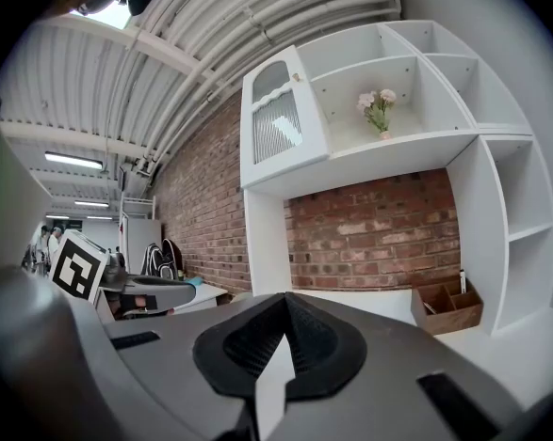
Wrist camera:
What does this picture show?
A fisheye view past a dark gripper shows a white shelving unit with an open cabinet door, a small bunch of flowers and a wooden box, in front of a brick wall.
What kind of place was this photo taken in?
It was taken in a large indoor room with exposed pipes along the ceiling and strip lights.
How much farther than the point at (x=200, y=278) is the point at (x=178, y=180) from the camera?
Roughly 21.1 inches.
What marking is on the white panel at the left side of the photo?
It has a black-and-white square marker pattern, like a fiducial tag.
